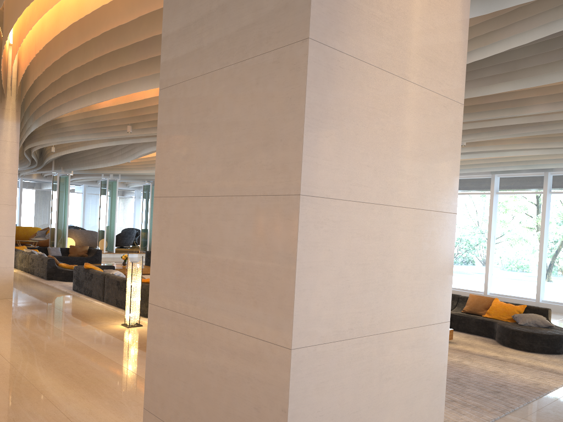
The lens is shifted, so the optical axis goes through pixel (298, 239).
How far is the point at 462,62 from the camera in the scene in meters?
2.76

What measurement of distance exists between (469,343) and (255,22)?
701cm

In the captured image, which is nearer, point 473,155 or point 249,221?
point 249,221

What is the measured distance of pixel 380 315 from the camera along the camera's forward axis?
93.1 inches

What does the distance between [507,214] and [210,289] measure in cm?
1249

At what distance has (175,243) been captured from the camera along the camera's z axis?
8.75 ft

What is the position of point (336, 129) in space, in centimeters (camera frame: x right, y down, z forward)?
(16, -47, 208)

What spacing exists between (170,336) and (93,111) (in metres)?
8.93

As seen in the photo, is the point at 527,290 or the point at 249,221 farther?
the point at 527,290

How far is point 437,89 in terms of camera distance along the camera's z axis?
2.60 m

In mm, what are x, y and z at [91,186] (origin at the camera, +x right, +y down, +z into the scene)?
(-11726, -2983, 27640)

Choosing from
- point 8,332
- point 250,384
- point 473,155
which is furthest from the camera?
point 473,155

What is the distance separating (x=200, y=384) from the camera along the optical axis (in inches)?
96.2

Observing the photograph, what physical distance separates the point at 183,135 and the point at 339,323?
1.31 meters

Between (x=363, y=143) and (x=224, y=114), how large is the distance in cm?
69

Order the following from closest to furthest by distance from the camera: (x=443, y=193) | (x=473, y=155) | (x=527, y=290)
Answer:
(x=443, y=193) → (x=473, y=155) → (x=527, y=290)

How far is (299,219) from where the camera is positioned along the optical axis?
6.43ft

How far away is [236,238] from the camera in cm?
226

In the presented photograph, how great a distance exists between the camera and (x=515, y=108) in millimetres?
6853

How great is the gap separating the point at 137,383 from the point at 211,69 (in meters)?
3.83

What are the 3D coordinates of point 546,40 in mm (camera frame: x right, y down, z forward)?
(2626, -2103, 5155)

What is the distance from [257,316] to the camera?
2.13 metres

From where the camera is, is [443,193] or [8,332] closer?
[443,193]
